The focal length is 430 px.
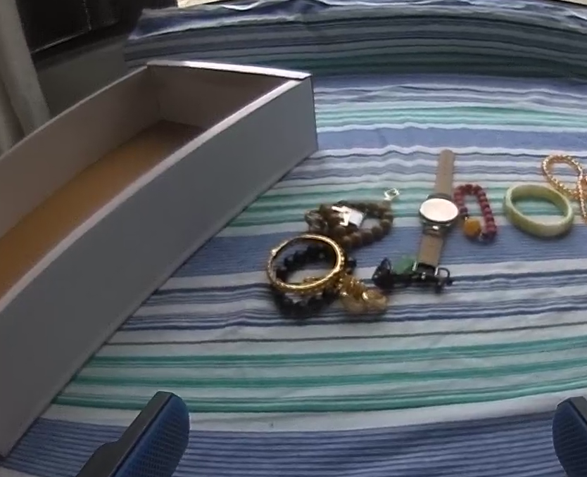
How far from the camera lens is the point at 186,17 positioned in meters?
0.684

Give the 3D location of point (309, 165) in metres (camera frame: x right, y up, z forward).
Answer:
(0.016, 0.077, 0.459)

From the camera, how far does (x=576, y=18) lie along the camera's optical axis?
0.555m

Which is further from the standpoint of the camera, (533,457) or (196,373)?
(196,373)

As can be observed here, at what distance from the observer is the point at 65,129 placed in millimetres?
501

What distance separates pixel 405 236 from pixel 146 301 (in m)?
0.224

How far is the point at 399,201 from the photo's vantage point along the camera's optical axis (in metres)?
0.395

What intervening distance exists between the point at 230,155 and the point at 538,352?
0.285 metres

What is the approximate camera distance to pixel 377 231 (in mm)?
360

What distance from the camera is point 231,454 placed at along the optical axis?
9.32 inches

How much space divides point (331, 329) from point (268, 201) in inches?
6.47

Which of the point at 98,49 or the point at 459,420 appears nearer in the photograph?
the point at 459,420

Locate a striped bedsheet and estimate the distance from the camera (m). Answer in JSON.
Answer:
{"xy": [443, 387], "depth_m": 0.250}

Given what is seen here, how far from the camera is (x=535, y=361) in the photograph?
0.824 ft

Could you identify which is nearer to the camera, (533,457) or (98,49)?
(533,457)

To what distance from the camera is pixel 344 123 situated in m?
0.526

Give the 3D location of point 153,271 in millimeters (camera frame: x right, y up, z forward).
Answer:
(-113, -25, 338)

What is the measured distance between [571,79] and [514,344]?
1.895ft
